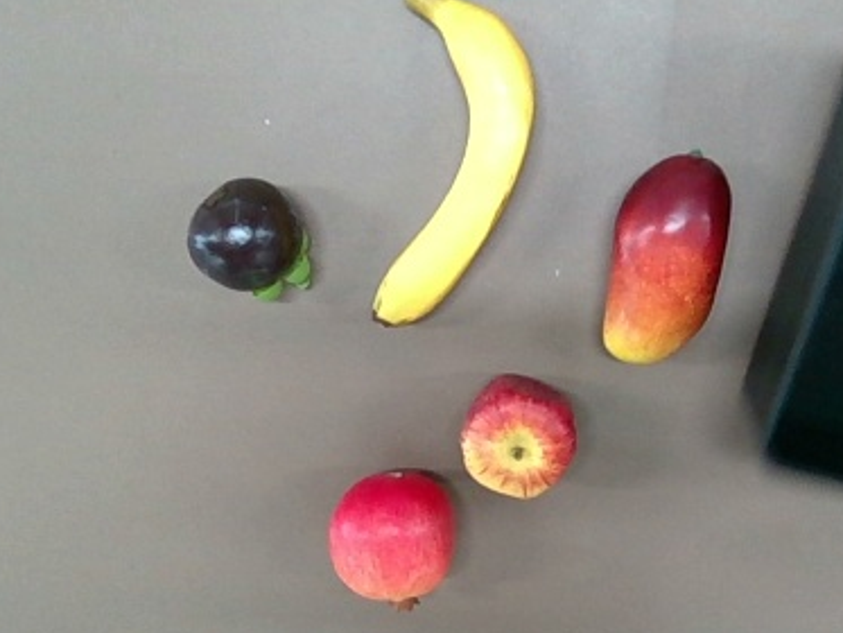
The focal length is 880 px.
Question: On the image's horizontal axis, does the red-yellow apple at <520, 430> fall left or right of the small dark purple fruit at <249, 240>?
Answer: Right.

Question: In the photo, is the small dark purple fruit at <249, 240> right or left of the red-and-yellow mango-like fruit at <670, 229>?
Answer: Left.

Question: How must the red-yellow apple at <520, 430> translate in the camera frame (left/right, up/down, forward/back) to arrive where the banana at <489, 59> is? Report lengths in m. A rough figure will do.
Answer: Left: 0.02 m, then up: 0.20 m, then back: 0.03 m.

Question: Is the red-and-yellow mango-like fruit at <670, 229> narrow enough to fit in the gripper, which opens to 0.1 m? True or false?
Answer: True.

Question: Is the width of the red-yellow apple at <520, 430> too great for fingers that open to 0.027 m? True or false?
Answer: True.

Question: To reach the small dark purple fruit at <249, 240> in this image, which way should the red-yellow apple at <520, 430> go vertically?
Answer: Up.

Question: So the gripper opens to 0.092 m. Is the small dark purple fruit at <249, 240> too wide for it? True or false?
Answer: False.

